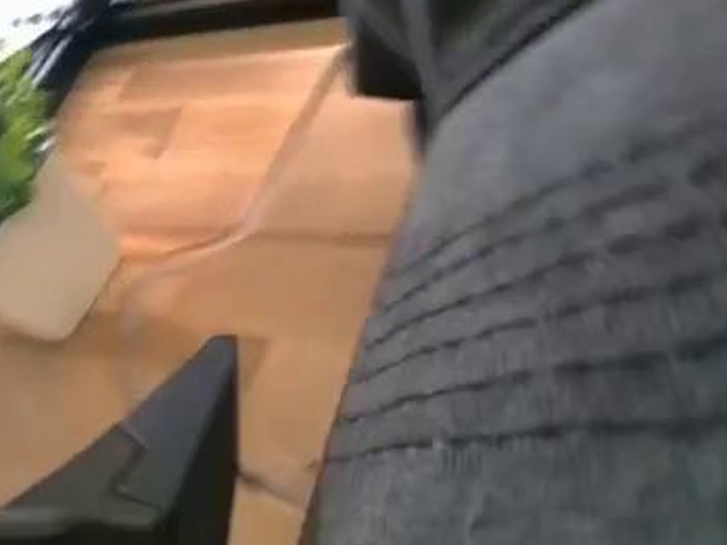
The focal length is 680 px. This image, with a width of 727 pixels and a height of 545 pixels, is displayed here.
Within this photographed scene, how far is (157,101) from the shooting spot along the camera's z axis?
378 millimetres

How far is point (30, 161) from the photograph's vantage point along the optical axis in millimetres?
241

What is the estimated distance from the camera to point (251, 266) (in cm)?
28.8

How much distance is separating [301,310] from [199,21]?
0.723 feet

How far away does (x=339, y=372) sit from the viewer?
0.812ft

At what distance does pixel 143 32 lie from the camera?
1.355ft

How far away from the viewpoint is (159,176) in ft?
1.119

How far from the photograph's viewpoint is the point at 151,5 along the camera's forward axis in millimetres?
411

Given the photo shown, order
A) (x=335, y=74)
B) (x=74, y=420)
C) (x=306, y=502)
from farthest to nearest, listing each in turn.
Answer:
(x=335, y=74)
(x=74, y=420)
(x=306, y=502)

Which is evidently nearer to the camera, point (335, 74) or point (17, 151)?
point (17, 151)

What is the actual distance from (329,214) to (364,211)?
0.016 meters

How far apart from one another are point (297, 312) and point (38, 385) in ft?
0.416

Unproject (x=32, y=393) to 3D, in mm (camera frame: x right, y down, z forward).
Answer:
(-148, 55, 288)

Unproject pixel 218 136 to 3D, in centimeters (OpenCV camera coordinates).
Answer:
(-7.5, -7.0, 34.2)

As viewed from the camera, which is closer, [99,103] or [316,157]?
[316,157]

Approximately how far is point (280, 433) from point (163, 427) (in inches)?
6.85

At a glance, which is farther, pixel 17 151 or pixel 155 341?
pixel 155 341

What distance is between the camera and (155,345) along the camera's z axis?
28.1 cm

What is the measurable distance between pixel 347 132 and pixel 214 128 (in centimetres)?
7.8

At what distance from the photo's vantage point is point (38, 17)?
435mm

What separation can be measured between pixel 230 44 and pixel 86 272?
0.165 m

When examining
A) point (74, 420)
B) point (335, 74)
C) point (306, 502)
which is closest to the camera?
point (306, 502)

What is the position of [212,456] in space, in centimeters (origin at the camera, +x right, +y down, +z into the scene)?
(-1.7, 2.1, 7.5)
